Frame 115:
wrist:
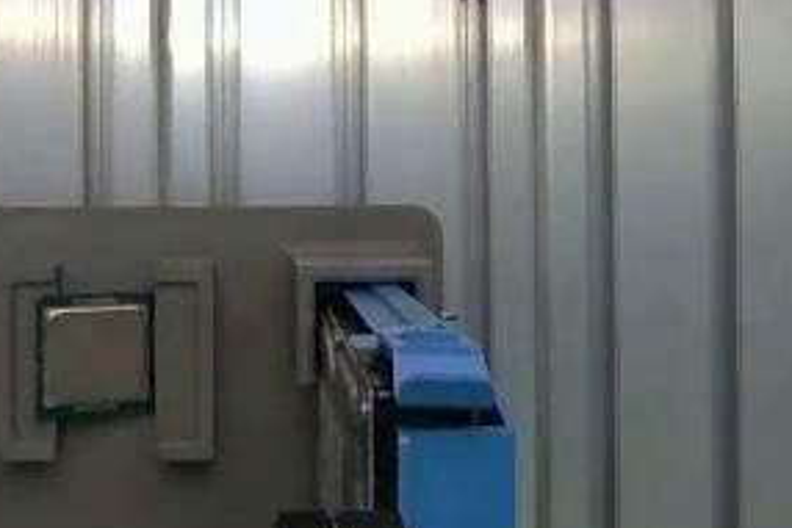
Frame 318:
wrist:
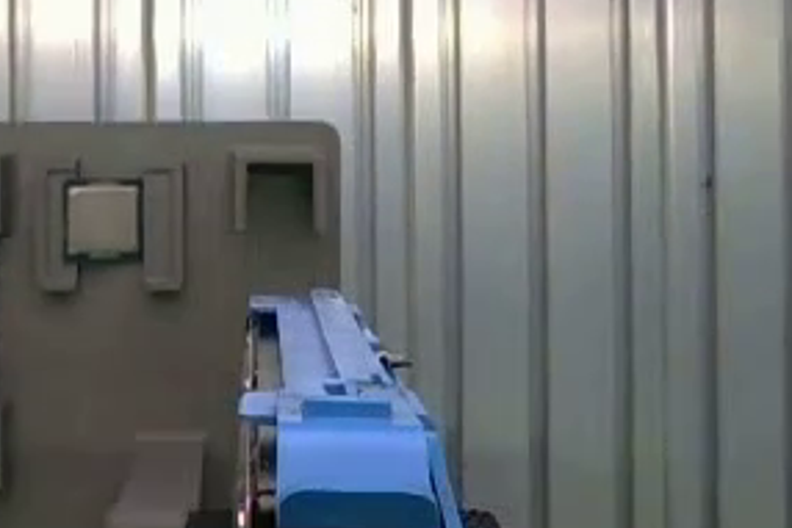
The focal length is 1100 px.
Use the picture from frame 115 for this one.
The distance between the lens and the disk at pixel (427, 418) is 19.2 cm.
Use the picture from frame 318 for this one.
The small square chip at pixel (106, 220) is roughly 3.3 cm across.
